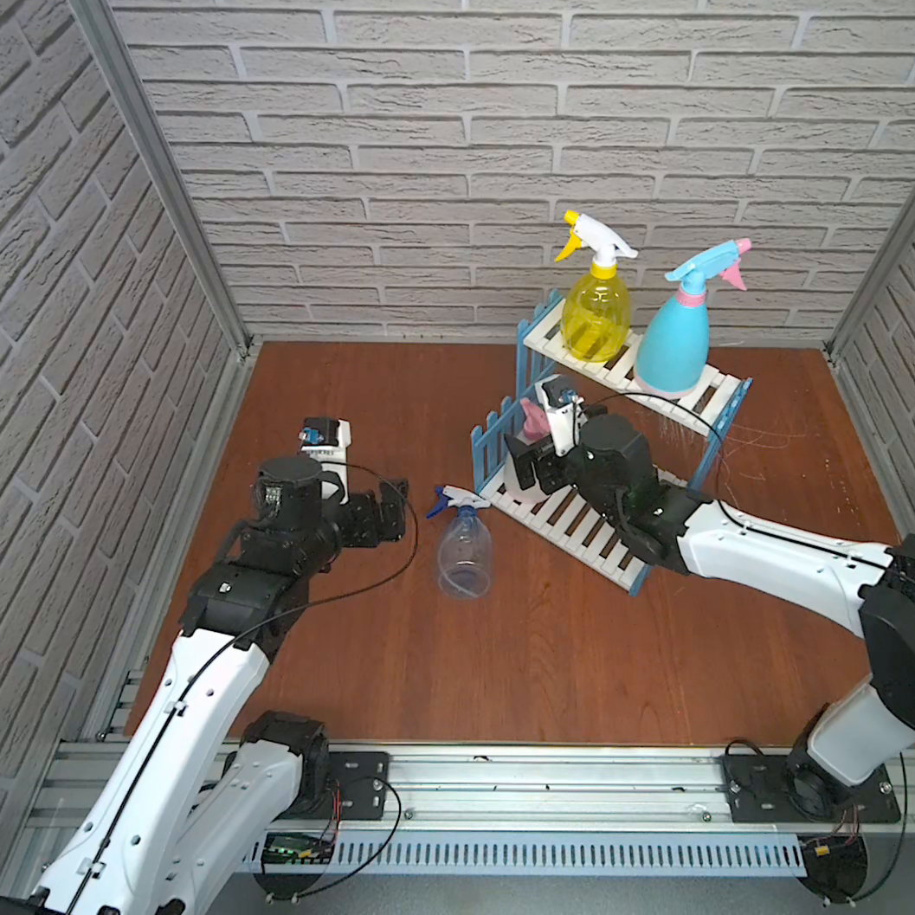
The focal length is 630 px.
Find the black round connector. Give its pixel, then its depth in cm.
(835, 866), 71.1 cm
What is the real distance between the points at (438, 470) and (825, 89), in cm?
81.3
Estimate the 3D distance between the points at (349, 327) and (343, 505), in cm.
64.4
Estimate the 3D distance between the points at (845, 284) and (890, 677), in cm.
87.6
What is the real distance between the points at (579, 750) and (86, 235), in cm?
91.2
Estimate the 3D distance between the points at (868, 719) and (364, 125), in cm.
95.2
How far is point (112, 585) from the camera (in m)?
0.885
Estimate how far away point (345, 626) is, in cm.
88.0
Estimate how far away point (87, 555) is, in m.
0.823
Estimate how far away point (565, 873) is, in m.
0.704
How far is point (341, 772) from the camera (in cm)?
75.9
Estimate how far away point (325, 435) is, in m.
0.657
